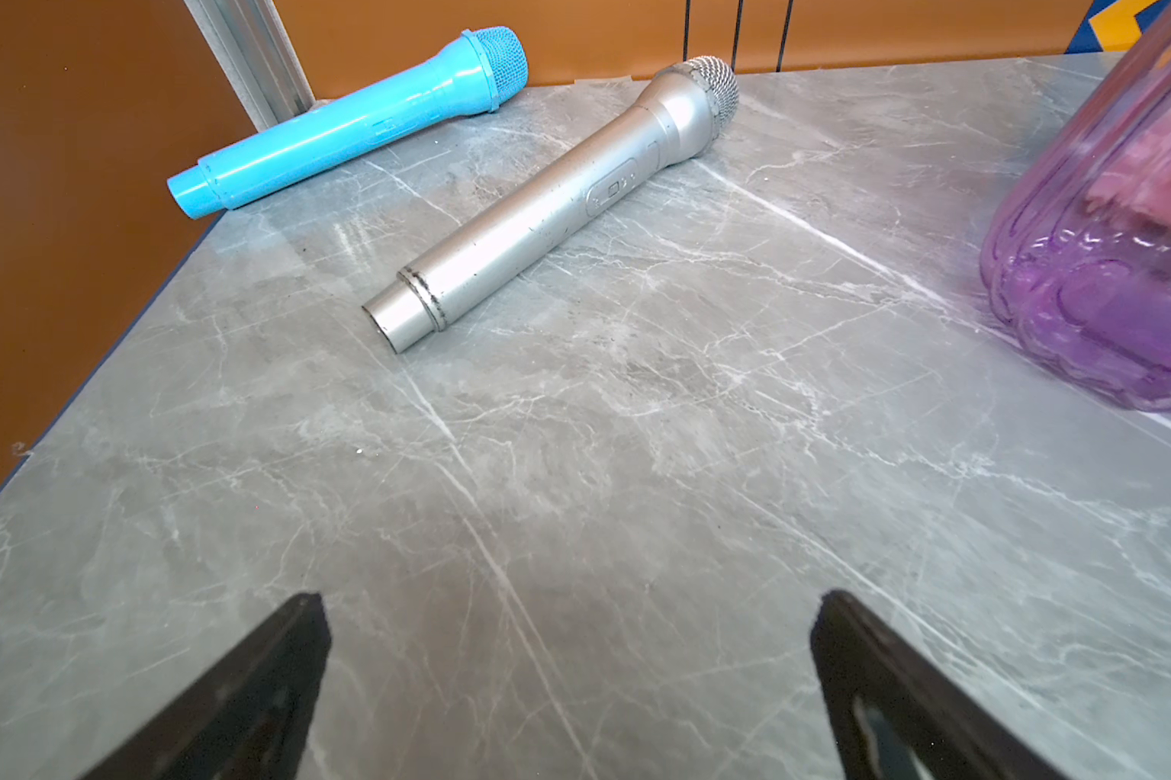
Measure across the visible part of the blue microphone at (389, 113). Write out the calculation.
Actual size: about 23.2 cm
Opposite edges: (186, 212), (523, 49)
Size in the image = sqrt((523 - 186)^2 + (212 - 49)^2) = 374 px
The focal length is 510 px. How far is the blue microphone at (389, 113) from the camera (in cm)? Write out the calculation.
Depth = focal length * actual size / size in the image = 510 * 23.2 / 374 = 31.6 cm
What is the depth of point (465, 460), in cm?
19.6
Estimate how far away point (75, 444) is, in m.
0.219
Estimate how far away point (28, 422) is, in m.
0.261
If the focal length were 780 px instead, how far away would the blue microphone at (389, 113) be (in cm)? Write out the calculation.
Depth = focal length * actual size / size in the image = 780 * 23.2 / 374 = 48.4 cm
